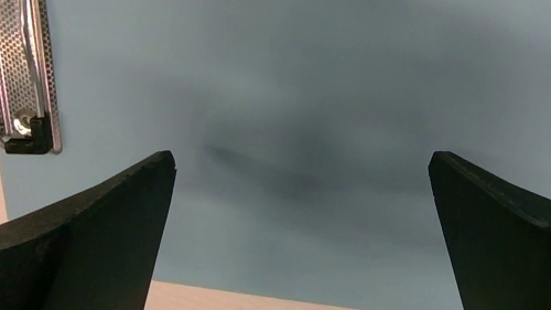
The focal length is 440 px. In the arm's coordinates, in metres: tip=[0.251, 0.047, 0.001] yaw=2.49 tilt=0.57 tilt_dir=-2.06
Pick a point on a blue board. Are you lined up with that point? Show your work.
Blue board: at (306, 11)
Where the gripper would land: (305, 146)
Offset right in the picture ≈ 0.000 m
Offset up in the picture ≈ 0.051 m
Picture right, in the arm's axes = (cos(yaw), sin(yaw)) = (cos(2.49), sin(2.49)) = (-0.795, 0.606)
Picture up, in the arm's axes = (-sin(yaw), cos(yaw)) = (-0.606, -0.795)
Move = offset right × picture right + offset up × picture up = 0.000 × (-0.795, 0.606) + 0.051 × (-0.606, -0.795) = (-0.031, -0.041) m
Goal = tip + move = (0.251, 0.047) + (-0.031, -0.041) = (0.220, 0.006) m
Length of the move = √((-0.031)² + (-0.041)²) = 0.051 m
Lined up (within 0.02 m)? 0.051 ≥ 0.02, so no
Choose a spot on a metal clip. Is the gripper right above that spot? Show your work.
Metal clip: at (0, 14)
Where the gripper would land: (305, 146)
Offset right in the picture ≈ -0.110 m
Offset up in the picture ≈ 0.051 m
Picture right, in the arm's axes = (cos(yaw), sin(yaw)) = (cos(2.49), sin(2.49)) = (-0.795, 0.606)
Picture up, in the arm's axes = (-sin(yaw), cos(yaw)) = (-0.606, -0.795)
Move = offset right × picture right + offset up × picture up = -0.110 × (-0.795, 0.606) + 0.051 × (-0.606, -0.795) = (0.057, -0.107) m
Goal = tip + move = (0.251, 0.047) + (0.057, -0.107) = (0.308, -0.060) m
Length of the move = √(0.057² + (-0.107)²) = 0.121 m
Lined up (within 0.02 m)? 0.121 ≥ 0.02, so no
